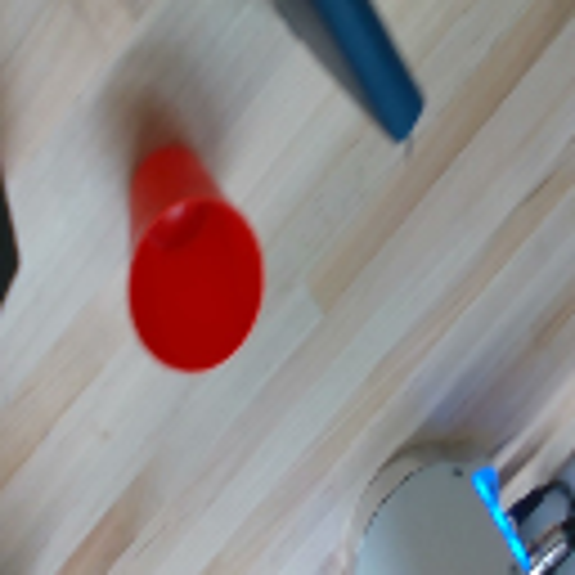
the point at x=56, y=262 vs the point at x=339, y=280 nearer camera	point at x=56, y=262
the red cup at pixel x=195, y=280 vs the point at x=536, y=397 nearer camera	red cup at pixel x=195, y=280
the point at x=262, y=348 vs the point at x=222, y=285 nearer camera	point at x=222, y=285
